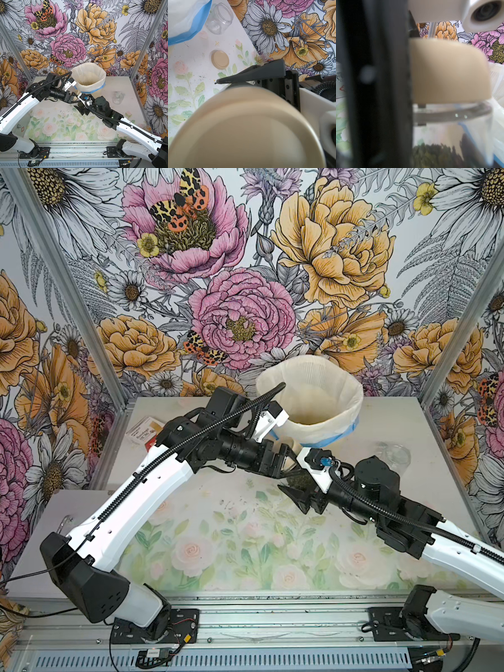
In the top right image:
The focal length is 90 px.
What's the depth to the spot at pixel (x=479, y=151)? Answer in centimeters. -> ~15 centimeters.
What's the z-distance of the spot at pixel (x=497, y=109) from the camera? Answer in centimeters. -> ~13 centimeters.
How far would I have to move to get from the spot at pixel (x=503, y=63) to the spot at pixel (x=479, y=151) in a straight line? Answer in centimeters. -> ~45 centimeters.
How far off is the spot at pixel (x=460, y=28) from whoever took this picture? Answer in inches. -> ~22 inches.
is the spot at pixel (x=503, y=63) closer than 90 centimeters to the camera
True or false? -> True.
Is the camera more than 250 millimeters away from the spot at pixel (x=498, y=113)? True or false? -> False.
